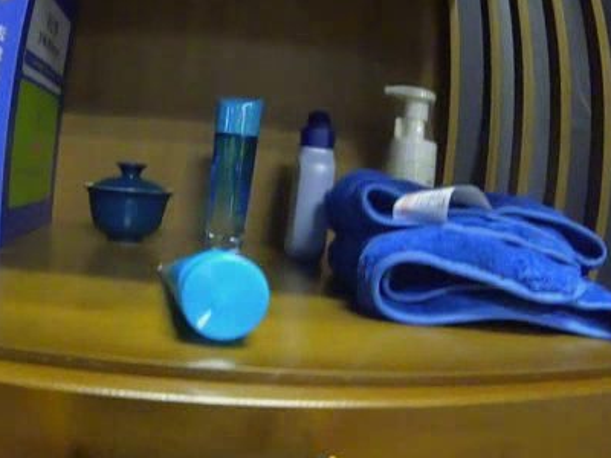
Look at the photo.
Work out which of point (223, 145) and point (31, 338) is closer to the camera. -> Point (31, 338).
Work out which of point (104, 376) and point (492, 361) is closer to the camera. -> Point (104, 376).
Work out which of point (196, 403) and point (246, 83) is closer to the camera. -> Point (196, 403).
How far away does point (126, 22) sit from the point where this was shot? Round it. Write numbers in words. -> Forty-four centimetres.
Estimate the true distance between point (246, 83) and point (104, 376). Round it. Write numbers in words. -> Forty-one centimetres.
